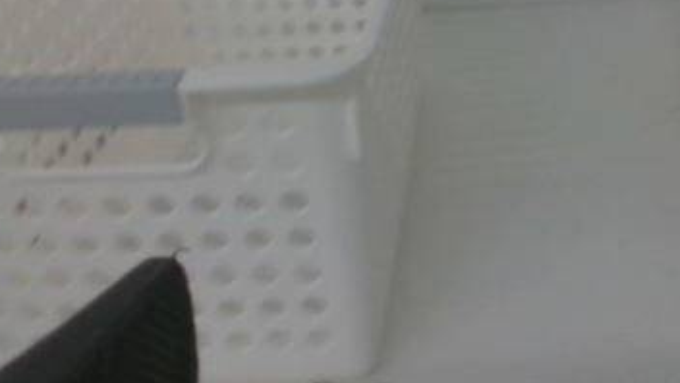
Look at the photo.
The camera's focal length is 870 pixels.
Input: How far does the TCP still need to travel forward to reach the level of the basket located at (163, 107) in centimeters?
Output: 13.2
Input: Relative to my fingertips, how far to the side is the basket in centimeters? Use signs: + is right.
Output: -8.1
